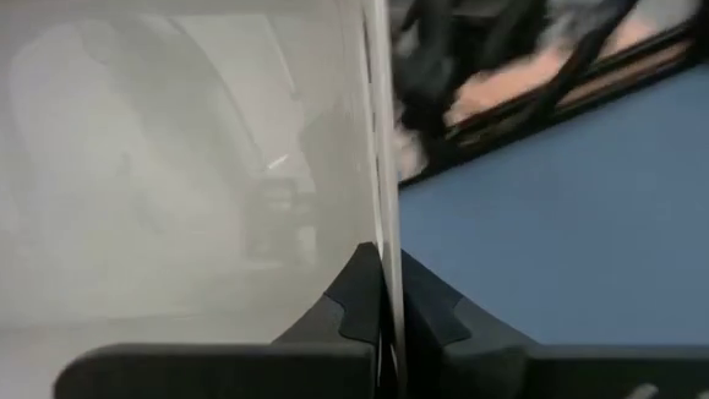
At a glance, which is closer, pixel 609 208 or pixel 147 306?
pixel 147 306

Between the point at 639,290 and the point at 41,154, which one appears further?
the point at 639,290

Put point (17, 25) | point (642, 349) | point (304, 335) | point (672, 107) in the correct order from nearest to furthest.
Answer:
point (642, 349)
point (304, 335)
point (17, 25)
point (672, 107)

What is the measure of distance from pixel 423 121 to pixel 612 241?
27.6 cm

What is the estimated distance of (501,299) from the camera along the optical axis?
1.523 ft

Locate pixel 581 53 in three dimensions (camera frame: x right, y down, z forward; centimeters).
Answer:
(29.8, -19.3, 52.4)

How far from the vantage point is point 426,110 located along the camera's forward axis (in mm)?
548

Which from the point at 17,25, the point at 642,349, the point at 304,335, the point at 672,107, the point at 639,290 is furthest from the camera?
the point at 672,107

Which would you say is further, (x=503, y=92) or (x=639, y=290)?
(x=503, y=92)

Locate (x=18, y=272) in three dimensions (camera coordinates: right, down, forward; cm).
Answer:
(-14.1, 3.1, 16.1)

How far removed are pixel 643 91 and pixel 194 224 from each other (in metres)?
0.64

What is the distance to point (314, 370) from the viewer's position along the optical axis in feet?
0.12

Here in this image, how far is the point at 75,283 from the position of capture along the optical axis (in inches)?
6.40

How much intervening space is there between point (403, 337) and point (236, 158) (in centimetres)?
11.3

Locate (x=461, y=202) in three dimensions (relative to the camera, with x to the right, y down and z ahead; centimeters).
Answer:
(15.1, 0.4, 56.9)

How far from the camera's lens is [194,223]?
6.40 inches

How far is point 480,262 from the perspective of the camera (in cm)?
50.2

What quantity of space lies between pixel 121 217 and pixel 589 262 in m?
0.47

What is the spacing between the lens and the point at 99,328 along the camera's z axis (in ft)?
0.53

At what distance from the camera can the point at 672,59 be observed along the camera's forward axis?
21.90 inches

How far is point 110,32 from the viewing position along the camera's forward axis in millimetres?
163

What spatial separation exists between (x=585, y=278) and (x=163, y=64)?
45.9 cm

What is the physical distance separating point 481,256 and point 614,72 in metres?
0.34
